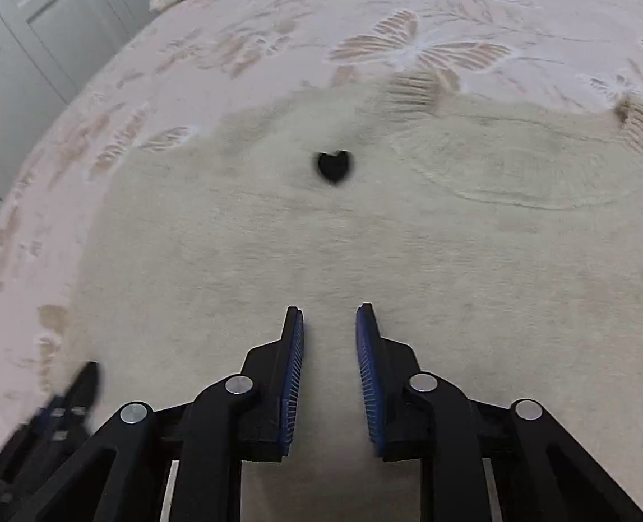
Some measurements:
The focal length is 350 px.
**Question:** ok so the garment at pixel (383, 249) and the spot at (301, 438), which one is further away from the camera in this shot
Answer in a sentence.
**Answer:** That would be the garment at pixel (383, 249).

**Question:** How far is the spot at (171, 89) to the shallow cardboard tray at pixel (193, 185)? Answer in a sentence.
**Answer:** This image doesn't seem to have a shallow cardboard tray in it.

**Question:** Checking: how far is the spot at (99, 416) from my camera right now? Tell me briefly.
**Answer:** Depth: 150 mm.

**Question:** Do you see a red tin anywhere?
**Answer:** no

